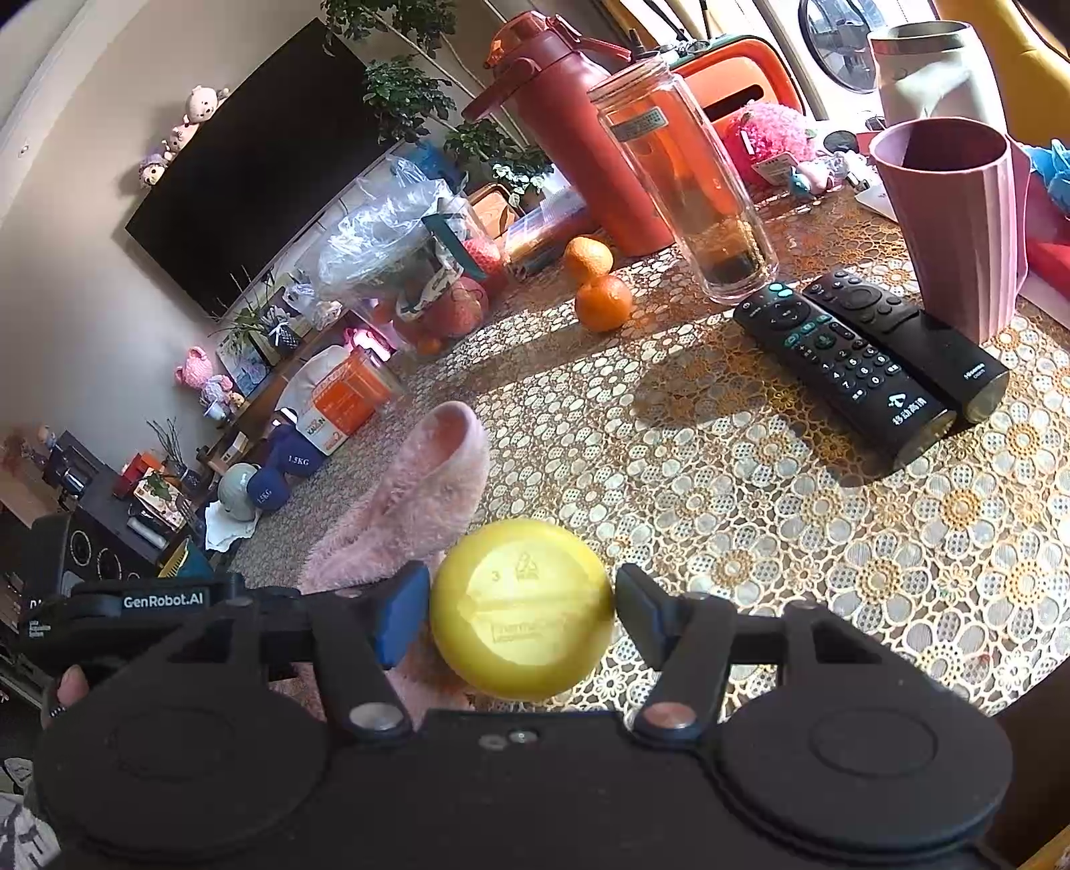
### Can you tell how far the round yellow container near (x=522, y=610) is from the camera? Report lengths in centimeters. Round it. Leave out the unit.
12

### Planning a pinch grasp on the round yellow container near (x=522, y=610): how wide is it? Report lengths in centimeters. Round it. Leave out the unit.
5

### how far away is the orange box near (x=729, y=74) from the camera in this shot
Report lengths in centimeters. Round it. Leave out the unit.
37

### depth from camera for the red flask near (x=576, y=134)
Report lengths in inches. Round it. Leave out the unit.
15

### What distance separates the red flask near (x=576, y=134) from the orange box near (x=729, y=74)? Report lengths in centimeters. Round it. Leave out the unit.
20

